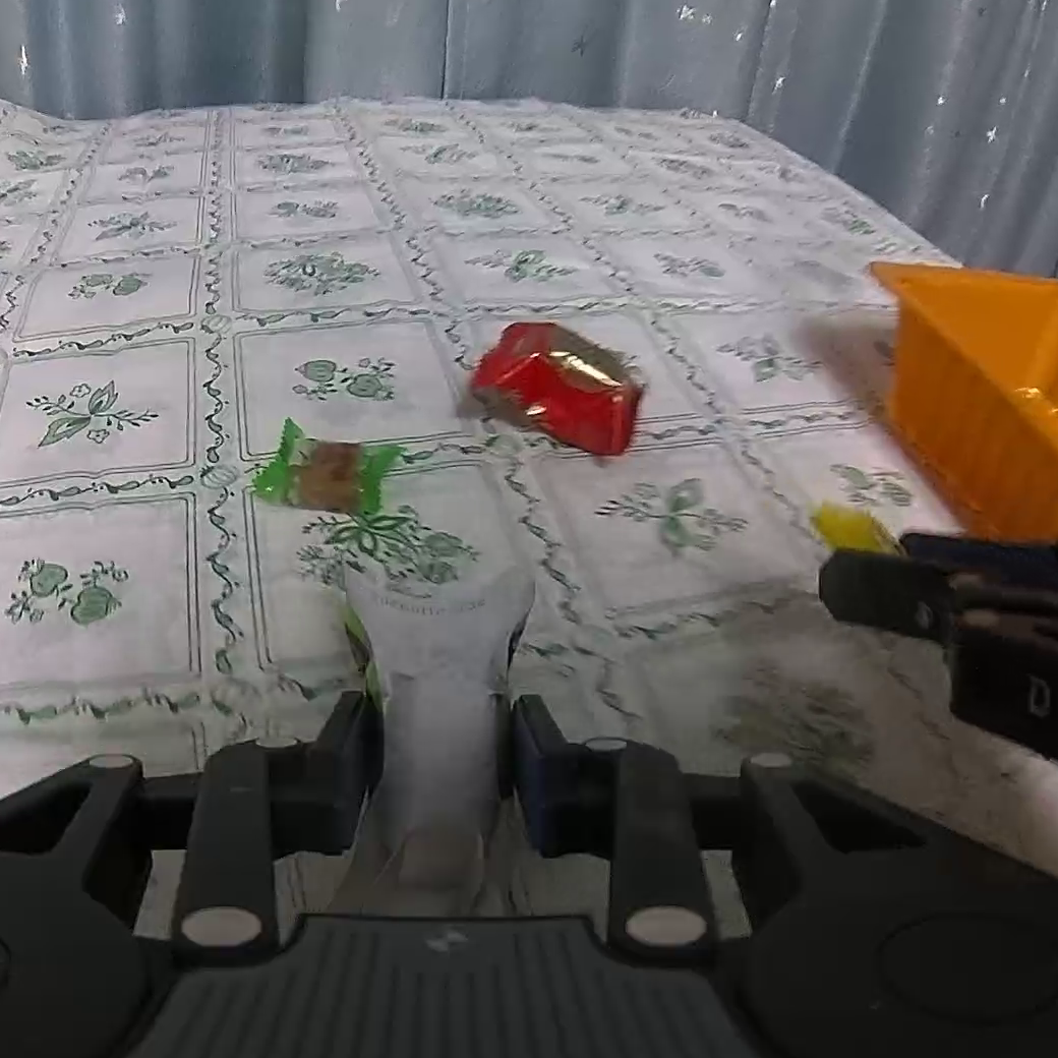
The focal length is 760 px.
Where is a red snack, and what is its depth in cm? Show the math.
Pixel: (545, 375)
Endpoints: (488, 351), (635, 416)
Size in pixels = sqrt((635 - 488)**2 + (416 - 351)**2) = 161 px
Actual size ~ 5.9 cm
Depth = focal length * actual size / size in pixels = 760 * 5.9 / 161 = 27.9 cm
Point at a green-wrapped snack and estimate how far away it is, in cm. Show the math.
Pixel: (325, 476)
Endpoints: (317, 508), (333, 441)
Size in pixels = sqrt((333 - 317)**2 + (508 - 441)**2) = 69 px
Actual size ~ 2.3 cm
Depth = focal length * actual size / size in pixels = 760 * 2.3 / 69 = 25.3 cm
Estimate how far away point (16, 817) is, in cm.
7.6
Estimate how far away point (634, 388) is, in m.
0.274
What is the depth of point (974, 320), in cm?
31.6
